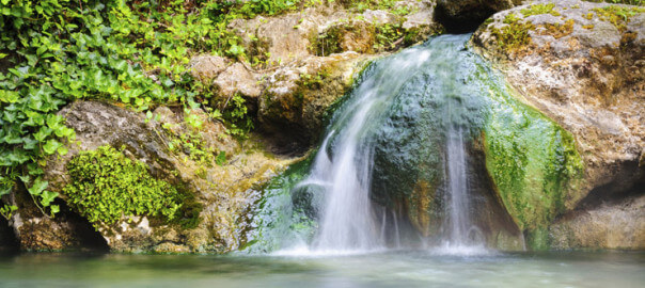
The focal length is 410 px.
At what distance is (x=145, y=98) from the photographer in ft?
14.6

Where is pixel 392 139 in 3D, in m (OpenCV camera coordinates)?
(0.68, -0.05, 3.97)

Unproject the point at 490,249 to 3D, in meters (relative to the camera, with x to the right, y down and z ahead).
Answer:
(1.56, 0.98, 3.81)

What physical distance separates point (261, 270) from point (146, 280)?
754mm

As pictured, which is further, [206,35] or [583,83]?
[206,35]

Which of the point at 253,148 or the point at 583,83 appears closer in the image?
the point at 583,83

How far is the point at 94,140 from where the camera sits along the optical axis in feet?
12.8

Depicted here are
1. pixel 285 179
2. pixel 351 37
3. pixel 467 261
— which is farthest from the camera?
pixel 351 37

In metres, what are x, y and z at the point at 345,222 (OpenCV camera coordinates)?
(0.23, 0.78, 4.08)

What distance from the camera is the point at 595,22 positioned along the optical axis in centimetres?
412

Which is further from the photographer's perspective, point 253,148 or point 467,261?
point 253,148

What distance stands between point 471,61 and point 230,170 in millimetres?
2868

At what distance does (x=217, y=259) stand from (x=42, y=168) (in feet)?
6.10

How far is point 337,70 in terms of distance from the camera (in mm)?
5105

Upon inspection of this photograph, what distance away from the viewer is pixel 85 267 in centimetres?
308

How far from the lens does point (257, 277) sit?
8.79 ft

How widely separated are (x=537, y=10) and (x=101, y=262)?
4883 mm

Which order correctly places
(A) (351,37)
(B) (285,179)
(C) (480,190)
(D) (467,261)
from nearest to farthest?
(D) (467,261) < (C) (480,190) < (B) (285,179) < (A) (351,37)

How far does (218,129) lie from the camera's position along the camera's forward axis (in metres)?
4.96

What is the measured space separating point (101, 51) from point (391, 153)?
3.35m

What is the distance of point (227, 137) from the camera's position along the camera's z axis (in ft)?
16.3

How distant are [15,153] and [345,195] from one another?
3.05 m

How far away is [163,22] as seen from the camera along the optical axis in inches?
250
